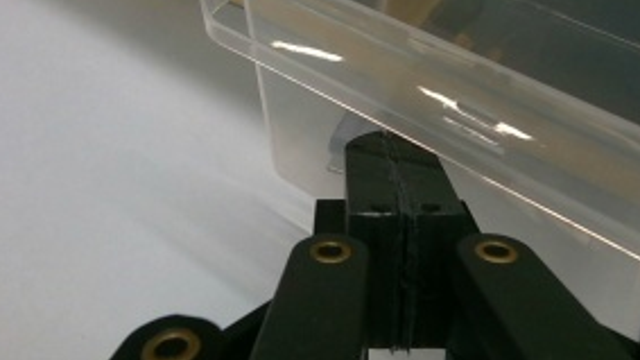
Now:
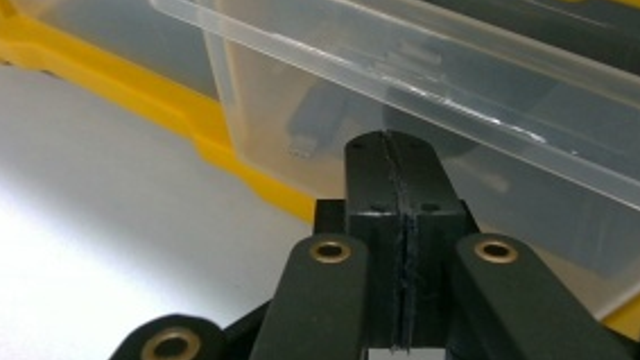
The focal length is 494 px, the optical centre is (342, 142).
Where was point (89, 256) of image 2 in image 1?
[248, 128]
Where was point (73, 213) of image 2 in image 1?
[231, 97]
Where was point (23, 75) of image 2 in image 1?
out of view
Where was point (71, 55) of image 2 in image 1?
out of view
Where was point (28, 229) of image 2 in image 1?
[196, 105]
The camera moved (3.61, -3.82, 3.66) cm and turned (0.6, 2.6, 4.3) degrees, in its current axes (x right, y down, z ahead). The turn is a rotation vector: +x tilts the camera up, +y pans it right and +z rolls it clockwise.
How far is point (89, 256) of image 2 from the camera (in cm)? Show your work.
Match in image 1: (248, 128)
Lens distortion: small
Corrected for the turn = (248, 128) rotated by (-0.6, -2.6, -4.3) degrees = (224, 141)
Disparity in x = 224 - 89 = 135 px
Pixels from centre = 224 - 342 = -118 px
Depth = (focal length × move right - pixels from centre × move ahead) / disparity = (494 × 3.61 - (-118) × 3.66) / 135 = (1783.34 - (-431.88)) / 135 = 2215.22 / 135 = 16.4 cm
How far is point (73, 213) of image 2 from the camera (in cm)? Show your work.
Match in image 1: (231, 97)
Lens distortion: small
Corrected for the turn = (231, 97) rotated by (-0.6, -2.6, -4.3) degrees = (204, 111)
Disparity in x = 204 - 73 = 131 px
Pixels from centre = 204 - 342 = -138 px
Depth = (focal length × move right - pixels from centre × move ahead) / disparity = (494 × 3.61 - (-138) × 3.66) / 131 = (1783.34 - (-505.08)) / 131 = 2288.42 / 131 = 17.5 cm
